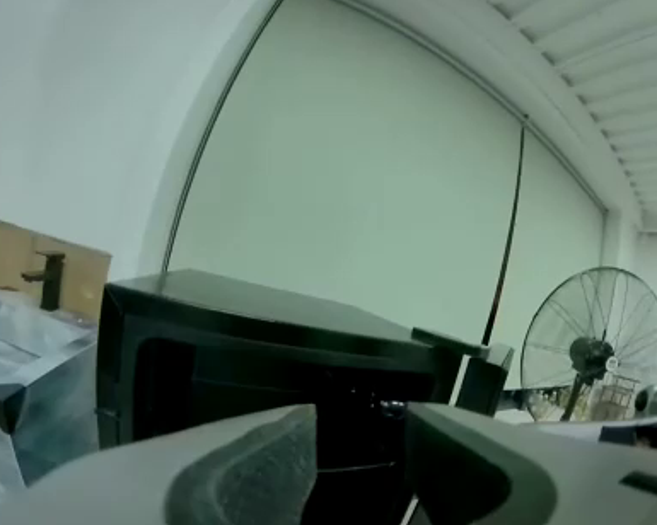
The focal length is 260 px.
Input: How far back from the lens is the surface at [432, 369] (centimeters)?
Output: ~26.7 cm
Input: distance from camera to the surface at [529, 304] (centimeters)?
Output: ~148.2 cm
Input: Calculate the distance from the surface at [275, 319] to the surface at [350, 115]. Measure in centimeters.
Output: ~114.6 cm
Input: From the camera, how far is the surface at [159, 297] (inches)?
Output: ~7.3 in
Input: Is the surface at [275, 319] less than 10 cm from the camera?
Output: no
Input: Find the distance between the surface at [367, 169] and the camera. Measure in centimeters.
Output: ~112.3 cm
